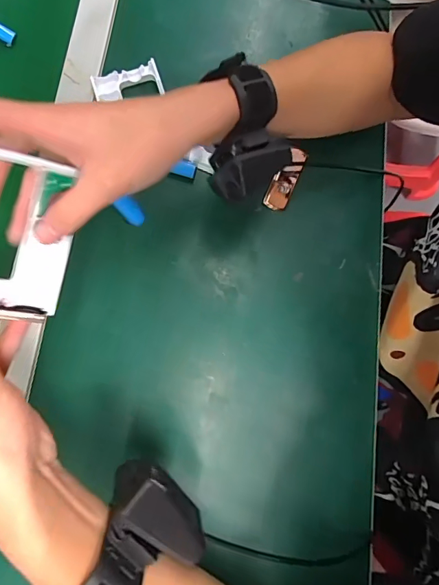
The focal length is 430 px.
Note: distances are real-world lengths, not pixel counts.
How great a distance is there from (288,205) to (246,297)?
95mm

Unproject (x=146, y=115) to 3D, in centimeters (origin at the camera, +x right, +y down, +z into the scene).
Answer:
(-4.2, -10.3, 23.4)

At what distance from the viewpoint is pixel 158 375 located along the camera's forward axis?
0.39 meters

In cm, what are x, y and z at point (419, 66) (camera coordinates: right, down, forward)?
(15.1, -17.1, 30.9)

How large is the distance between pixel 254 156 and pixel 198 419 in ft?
0.74

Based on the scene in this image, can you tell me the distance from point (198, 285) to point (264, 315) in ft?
0.22

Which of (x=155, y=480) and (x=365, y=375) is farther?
(x=365, y=375)

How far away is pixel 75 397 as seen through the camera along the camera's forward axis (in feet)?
1.23

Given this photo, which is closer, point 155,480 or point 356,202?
point 155,480

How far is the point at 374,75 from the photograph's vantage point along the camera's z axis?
12.72 inches

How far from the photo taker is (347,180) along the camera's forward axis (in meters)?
0.40

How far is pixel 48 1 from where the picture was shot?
44.0 cm

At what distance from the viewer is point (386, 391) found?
0.42m

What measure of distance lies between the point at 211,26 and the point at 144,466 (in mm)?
434

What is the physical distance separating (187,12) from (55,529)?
0.49 m

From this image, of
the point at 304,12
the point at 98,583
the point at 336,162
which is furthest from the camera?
the point at 304,12

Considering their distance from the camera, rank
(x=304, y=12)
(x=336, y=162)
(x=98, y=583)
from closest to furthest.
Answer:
(x=98, y=583), (x=336, y=162), (x=304, y=12)

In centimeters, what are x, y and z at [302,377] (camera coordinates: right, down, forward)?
(7.2, 7.2, 39.9)

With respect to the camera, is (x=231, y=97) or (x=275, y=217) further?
(x=275, y=217)

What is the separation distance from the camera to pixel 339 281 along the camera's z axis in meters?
0.41

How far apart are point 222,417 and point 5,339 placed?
0.19m

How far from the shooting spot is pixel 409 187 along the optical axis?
1.12m

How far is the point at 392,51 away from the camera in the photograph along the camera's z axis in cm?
32.2
